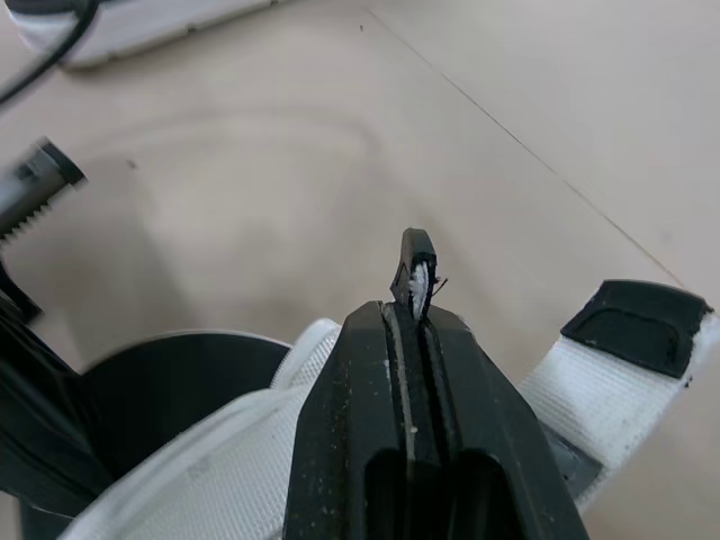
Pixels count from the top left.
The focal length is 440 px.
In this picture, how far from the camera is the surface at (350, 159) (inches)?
8.5 in
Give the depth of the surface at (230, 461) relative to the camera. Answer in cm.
10.3 cm
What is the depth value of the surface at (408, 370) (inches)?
2.7 in
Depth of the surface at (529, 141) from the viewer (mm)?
230 mm
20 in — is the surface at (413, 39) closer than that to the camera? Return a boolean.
true
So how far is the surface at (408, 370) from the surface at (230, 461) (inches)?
2.4 in
